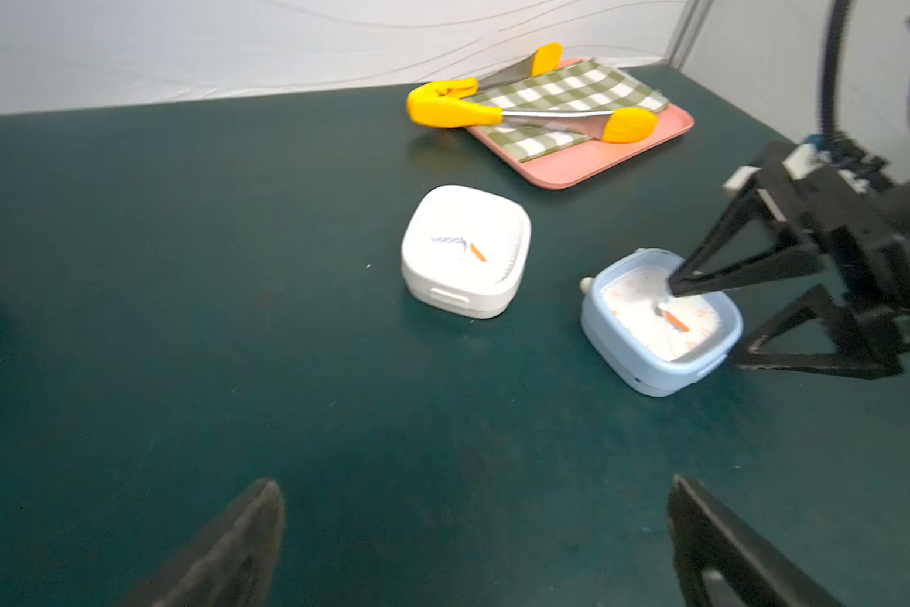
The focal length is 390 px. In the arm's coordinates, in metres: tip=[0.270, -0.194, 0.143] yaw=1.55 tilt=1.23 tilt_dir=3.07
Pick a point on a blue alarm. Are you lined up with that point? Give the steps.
Blue alarm: at (661, 337)
Going straight down, the gripper lands at: (439, 595)
Gap right in the image ~ 0.139 m
Gap up in the image ~ 0.130 m
Image right, in the arm's axes = (cos(yaw), sin(yaw)) = (cos(1.55), sin(1.55)) = (0.021, 1.000)
Image up, in the arm's axes = (-sin(yaw), cos(yaw)) = (-1.000, 0.021)
Move = gap right * image right + gap up * image up = 0.139 * (0.021, 1.000) + 0.130 * (-1.000, 0.021) = (-0.127, 0.142) m
New position = tip + move = (0.270, -0.194) + (-0.127, 0.142) = (0.143, -0.052) m
Distance to move = sqrt((-0.127)**2 + 0.142**2) = 0.191 m
Lined up (within 0.02 m)? 0.191 >= 0.02, so no
